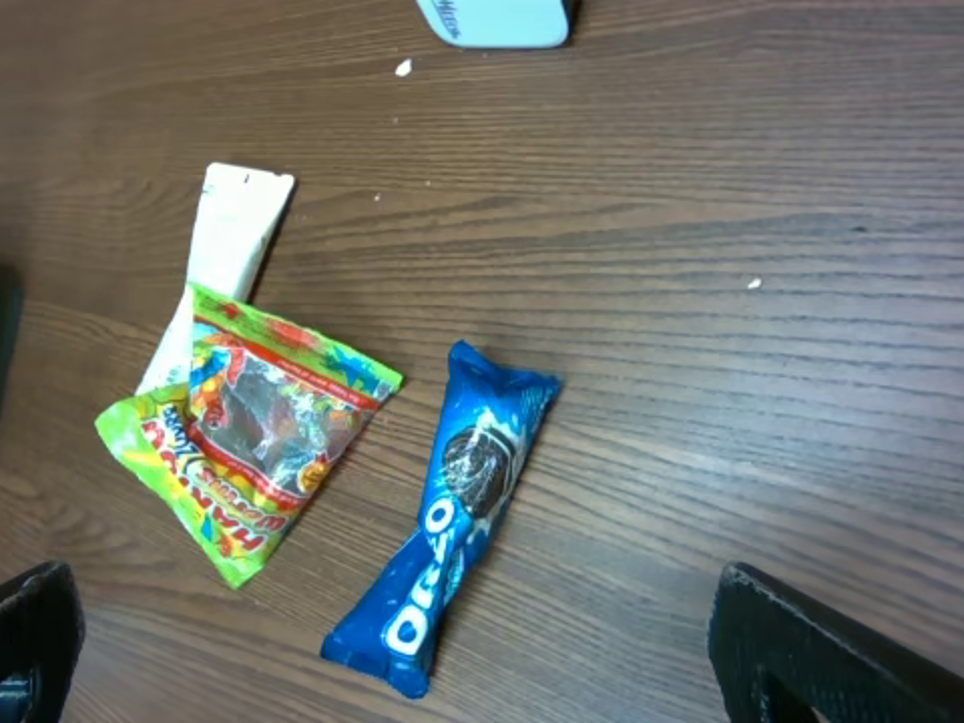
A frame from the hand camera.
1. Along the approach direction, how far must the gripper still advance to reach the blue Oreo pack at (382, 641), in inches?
approx. 6.6 in
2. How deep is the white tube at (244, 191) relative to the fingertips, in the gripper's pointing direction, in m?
approx. 0.406 m
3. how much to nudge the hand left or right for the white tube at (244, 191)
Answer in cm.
left: 11.0 cm
